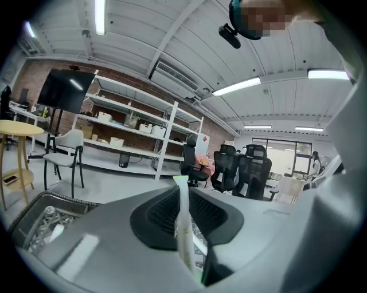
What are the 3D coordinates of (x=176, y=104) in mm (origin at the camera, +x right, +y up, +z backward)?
(-150, 996, -2103)

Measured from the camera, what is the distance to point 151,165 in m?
2.40

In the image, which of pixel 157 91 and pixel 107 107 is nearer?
pixel 107 107

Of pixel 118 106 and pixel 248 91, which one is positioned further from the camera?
pixel 248 91

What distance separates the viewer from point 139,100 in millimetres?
2073

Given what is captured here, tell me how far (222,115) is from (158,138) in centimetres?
354.6

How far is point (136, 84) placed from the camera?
2.04m

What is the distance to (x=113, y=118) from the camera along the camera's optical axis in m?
1.82

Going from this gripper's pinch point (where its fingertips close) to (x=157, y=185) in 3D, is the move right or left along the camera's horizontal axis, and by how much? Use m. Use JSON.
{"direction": "left", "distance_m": 0.553}

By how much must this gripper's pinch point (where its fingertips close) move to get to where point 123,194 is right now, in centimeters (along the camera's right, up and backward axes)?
(-92.3, -72.4, -94.9)

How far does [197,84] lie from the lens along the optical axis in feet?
7.83

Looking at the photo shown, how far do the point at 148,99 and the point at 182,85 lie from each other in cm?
108.2

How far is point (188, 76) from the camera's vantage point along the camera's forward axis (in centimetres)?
211.9

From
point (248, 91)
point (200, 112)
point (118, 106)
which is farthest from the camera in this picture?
point (200, 112)

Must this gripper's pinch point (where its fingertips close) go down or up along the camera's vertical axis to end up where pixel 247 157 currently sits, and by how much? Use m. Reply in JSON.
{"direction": "down", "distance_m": 0.131}

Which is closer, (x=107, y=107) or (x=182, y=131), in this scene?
(x=107, y=107)

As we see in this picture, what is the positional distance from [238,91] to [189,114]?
1686 mm

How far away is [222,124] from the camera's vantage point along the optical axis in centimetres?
403.8

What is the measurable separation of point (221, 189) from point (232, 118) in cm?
365.9

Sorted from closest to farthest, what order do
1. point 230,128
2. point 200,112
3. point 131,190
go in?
point 131,190
point 200,112
point 230,128

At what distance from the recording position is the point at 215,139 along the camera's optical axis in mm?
4234

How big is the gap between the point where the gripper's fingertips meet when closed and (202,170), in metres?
2.12

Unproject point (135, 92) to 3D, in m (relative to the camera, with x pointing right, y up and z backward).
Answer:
(-1.094, 1.170, -1.673)

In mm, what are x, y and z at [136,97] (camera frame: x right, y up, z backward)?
(-1188, 1199, -1930)

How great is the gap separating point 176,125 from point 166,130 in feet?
1.09

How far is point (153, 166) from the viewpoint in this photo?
2.40m

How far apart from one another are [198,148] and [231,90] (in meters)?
1.85
